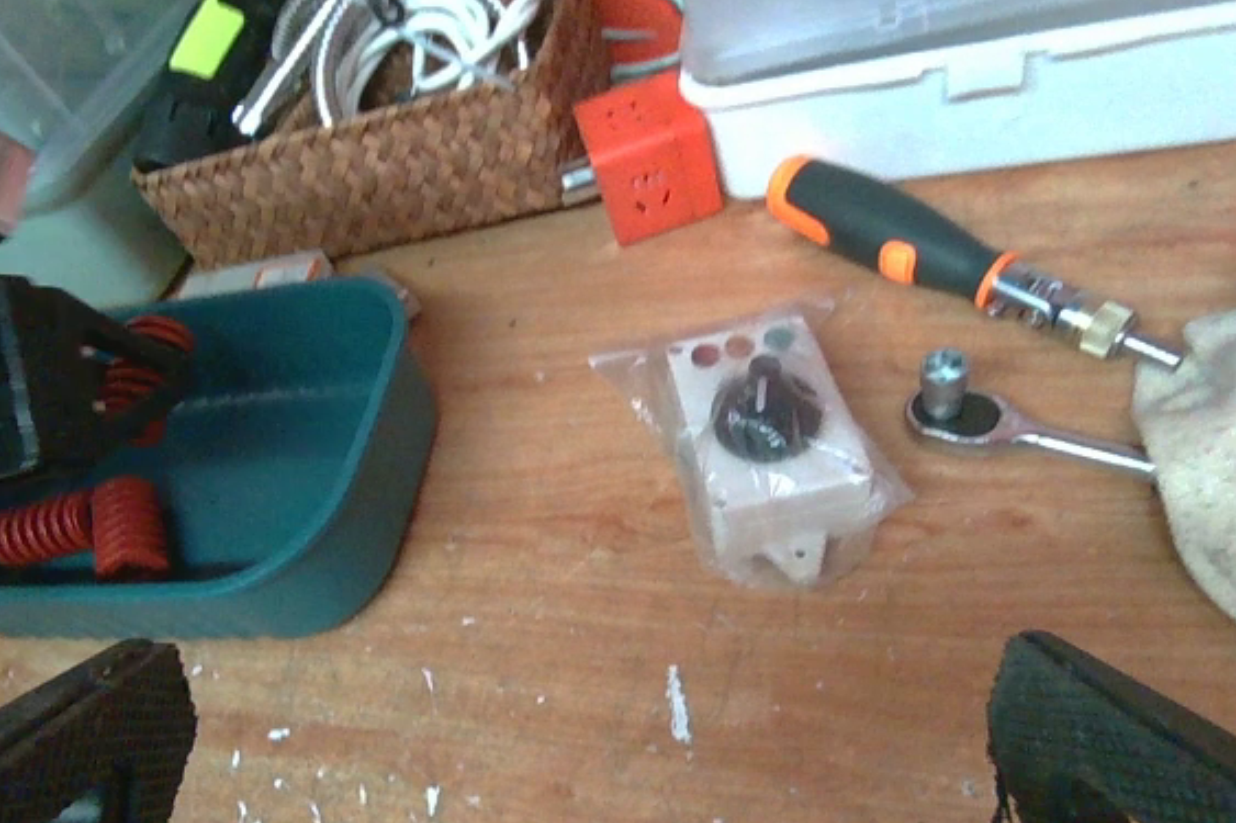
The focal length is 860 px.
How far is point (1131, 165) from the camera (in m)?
0.39
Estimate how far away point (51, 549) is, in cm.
39.6
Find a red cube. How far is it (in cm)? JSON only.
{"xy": [644, 167], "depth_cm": 42.3}
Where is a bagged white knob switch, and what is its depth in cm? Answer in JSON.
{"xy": [765, 440], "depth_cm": 28.9}
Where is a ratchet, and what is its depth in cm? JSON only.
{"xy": [1028, 435], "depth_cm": 30.5}
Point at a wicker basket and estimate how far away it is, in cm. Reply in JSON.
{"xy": [380, 167], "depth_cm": 46.6}
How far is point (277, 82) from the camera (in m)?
0.48
